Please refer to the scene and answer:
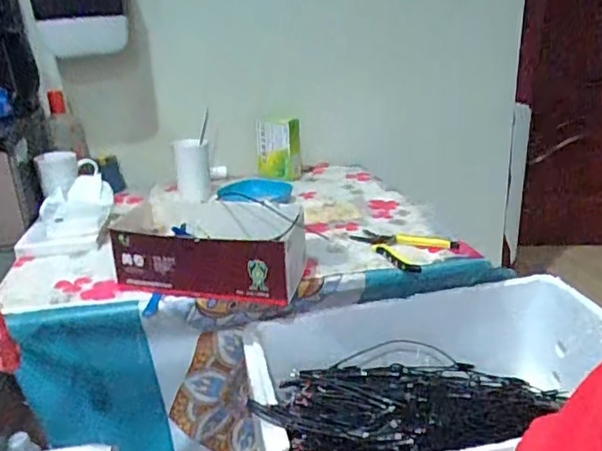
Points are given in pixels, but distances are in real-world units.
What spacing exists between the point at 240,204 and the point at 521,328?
501mm

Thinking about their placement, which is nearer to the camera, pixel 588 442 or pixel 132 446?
pixel 588 442

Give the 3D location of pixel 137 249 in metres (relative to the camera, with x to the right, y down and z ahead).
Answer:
(-0.220, 0.032, 0.738)

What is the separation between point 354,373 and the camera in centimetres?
74.1

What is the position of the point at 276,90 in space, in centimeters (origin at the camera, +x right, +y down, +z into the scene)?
(-5.2, -28.9, 117.9)

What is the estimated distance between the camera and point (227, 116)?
142.6 centimetres

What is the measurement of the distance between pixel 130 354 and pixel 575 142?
66.76 inches

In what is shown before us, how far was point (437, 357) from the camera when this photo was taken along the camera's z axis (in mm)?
892

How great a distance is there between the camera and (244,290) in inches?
28.85

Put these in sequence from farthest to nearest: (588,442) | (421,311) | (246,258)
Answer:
(421,311), (246,258), (588,442)

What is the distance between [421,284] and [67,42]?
766 millimetres

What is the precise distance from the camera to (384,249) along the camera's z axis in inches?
33.60

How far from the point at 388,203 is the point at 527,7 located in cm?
44.1

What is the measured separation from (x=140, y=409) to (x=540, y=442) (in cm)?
61.3

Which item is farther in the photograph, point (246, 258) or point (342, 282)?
point (342, 282)

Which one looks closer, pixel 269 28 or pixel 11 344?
pixel 11 344

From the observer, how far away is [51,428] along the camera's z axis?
2.547ft

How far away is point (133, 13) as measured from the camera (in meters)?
0.97

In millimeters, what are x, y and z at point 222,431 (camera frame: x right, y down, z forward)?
(-129, 337, 899)

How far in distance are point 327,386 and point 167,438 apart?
0.972 feet

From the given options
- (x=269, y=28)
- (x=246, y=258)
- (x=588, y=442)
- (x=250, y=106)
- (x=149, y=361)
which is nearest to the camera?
(x=588, y=442)

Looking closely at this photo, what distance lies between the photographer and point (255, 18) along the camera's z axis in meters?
1.01

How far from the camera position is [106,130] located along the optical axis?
1142mm
